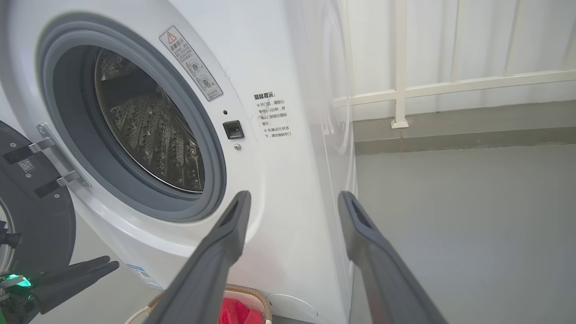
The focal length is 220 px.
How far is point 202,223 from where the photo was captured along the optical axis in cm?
37.8

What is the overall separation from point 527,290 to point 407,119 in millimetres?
708

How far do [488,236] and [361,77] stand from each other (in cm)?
67.3

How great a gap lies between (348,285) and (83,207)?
55.4 centimetres

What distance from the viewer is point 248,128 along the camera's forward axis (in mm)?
244

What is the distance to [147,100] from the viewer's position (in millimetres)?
573

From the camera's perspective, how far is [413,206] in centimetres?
66.3

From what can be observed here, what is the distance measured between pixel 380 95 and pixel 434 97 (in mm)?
246

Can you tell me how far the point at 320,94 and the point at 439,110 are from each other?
3.032 ft

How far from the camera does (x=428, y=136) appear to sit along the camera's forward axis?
32.57 inches

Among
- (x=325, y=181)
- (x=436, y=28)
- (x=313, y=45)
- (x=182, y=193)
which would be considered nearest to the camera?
(x=313, y=45)

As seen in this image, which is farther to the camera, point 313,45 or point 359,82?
point 359,82

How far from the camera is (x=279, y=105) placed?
0.20m

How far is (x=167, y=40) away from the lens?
0.22 meters

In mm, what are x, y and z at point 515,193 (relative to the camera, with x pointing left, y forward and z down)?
(-665, 612, 91)

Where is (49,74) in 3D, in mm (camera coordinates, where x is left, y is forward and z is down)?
(337, 288, -123)

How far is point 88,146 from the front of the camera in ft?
1.26

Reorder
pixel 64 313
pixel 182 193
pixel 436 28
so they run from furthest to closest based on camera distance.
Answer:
1. pixel 436 28
2. pixel 64 313
3. pixel 182 193

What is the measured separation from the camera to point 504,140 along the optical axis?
765mm

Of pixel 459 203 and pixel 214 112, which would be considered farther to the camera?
pixel 459 203

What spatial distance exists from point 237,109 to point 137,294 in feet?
2.31

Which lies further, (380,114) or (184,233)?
(380,114)

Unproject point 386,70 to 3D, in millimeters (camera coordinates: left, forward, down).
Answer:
(-387, 851, -357)
